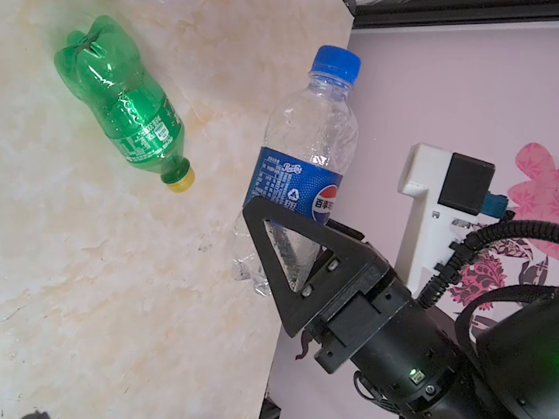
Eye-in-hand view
Question: Along the viewing direction, how far away is the spot at pixel column 135, row 198? A rough figure will do.
Answer: Approximately 39 centimeters

Question: Am I right that the spot at pixel column 295, row 12 is closer to the camera than the spot at pixel column 134, row 127, or not? (yes/no)
Answer: No

Question: what depth is the spot at pixel column 178, row 44 at
A rough figure will do.
Answer: Approximately 40 centimeters

Question: What's the depth of the spot at pixel column 90, row 63 in this frame? A rough figure will do.
Answer: Approximately 28 centimeters

Question: Range to the spot at pixel column 345, row 139? A rough figure will do.
Answer: Approximately 26 centimeters

Question: how far away is the spot at pixel column 273, row 249 from the camera in this shot
A rough figure will do.
Answer: Approximately 25 centimeters

Question: Roughly how far is the spot at pixel column 135, row 198 from the spot at pixel column 273, row 249 in the actual scene? A rough figure will do.
Answer: Approximately 21 centimeters

